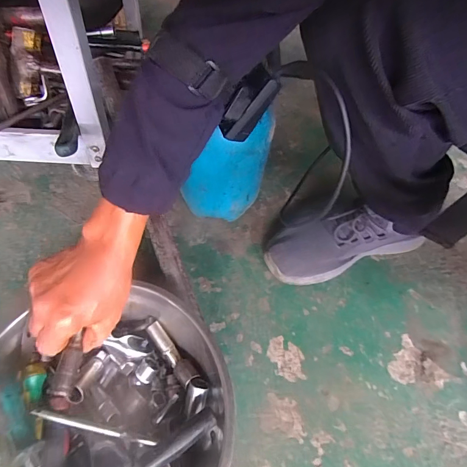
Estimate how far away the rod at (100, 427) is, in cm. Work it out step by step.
Edges: (31, 411), (156, 444)
Actual size ≈ 12.9 cm
Apparent size = √((156 − 31)² + (444 − 411)²) = 129 px
Focal length ≈ 340 px
Depth = focal length × actual size ÷ apparent size = 340 × 12.9 ÷ 129 = 34.0 cm
